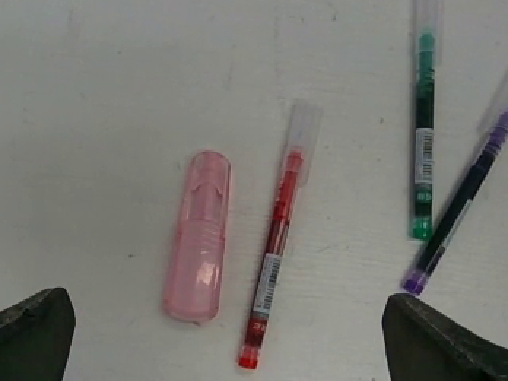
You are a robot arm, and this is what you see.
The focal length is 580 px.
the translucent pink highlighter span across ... 0.9 inches
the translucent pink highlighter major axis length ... 3.3 inches
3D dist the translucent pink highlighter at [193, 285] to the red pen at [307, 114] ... 4.3 inches
